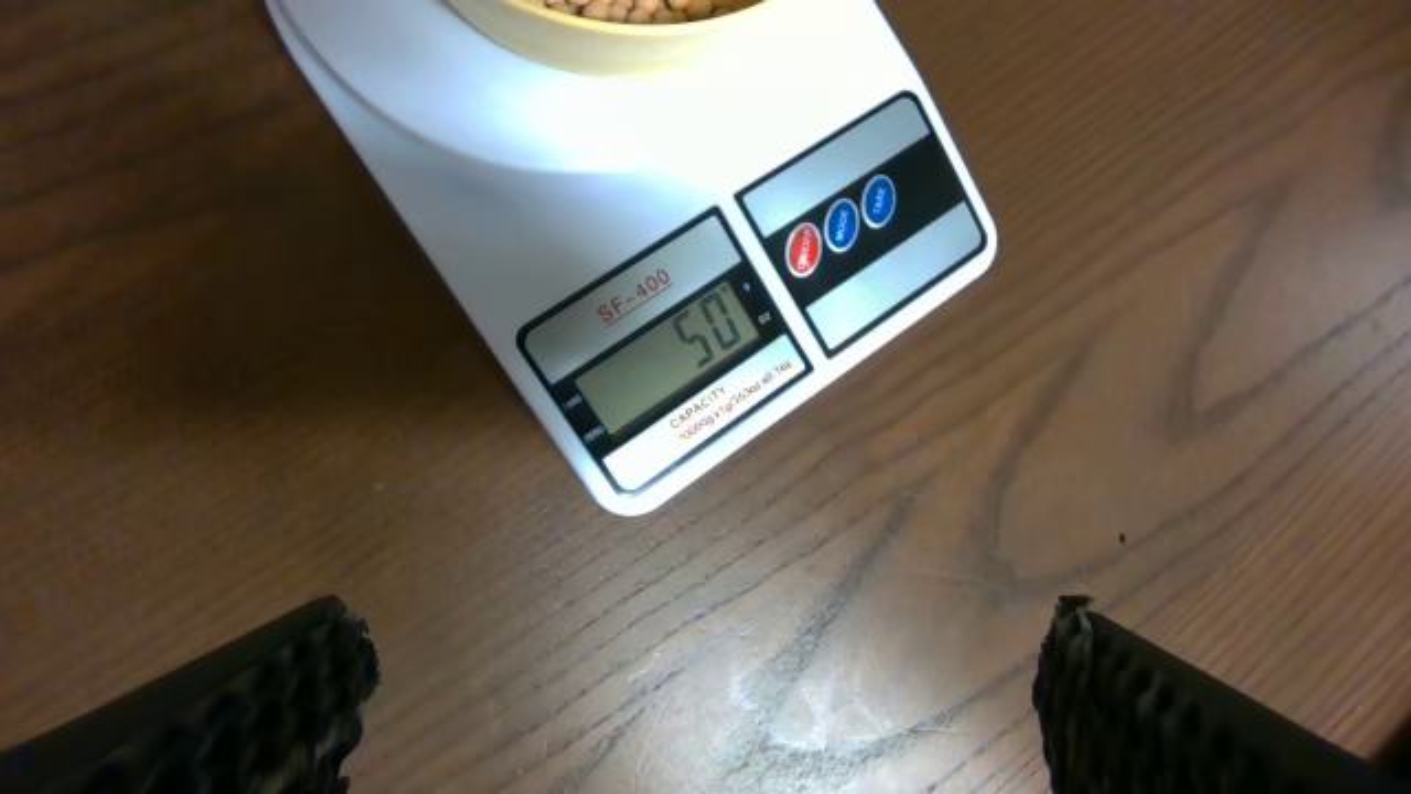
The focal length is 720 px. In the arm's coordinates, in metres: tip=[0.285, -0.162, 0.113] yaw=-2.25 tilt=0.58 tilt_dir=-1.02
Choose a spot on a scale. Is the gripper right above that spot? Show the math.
Scale: at (693, 228)
Where the gripper would land: (621, 547)
Offset right in the image ≈ 0.014 m
Offset up in the image ≈ 0.089 m
Image right, in the arm's axes = (cos(yaw), sin(yaw)) = (cos(-2.25), sin(-2.25)) = (-0.628, -0.778)
Image up, in the arm's axes = (-sin(yaw), cos(yaw)) = (0.778, -0.628)
Move = offset right × image right + offset up × image up = 0.014 × (-0.628, -0.778) + 0.089 × (0.778, -0.628) = (0.060, -0.067) m
Goal = tip + move = (0.285, -0.162) + (0.060, -0.067) = (0.345, -0.229) m
Distance to move = √(0.060² + (-0.067)²) = 0.090 m
Lined up (within 0.02 m)? 0.090 ≥ 0.02, so no
